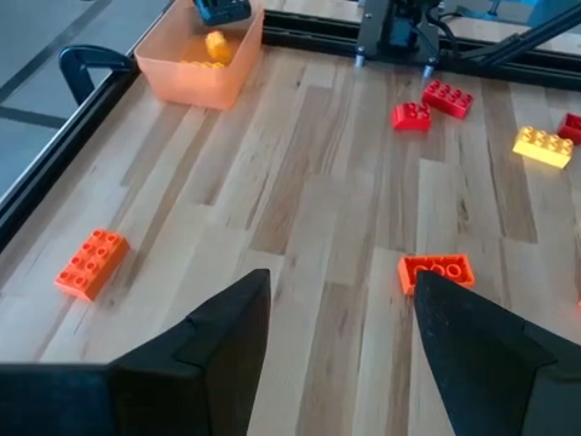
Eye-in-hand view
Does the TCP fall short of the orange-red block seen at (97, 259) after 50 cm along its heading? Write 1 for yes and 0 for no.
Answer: 0
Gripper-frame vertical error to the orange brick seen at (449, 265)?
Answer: In the end effector's frame, the vertical correction needed to align with the orange brick seen at (449, 265) is 113 mm down.
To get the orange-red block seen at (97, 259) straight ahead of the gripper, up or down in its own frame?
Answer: In the gripper's frame, pointing straight at the orange-red block seen at (97, 259) requires the gripper to move down.
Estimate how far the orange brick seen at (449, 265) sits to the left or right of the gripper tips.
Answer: For the orange brick seen at (449, 265): 119 mm right.
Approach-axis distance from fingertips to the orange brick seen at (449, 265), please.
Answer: 243 mm.
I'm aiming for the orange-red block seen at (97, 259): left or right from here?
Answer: Left, judging by the image.
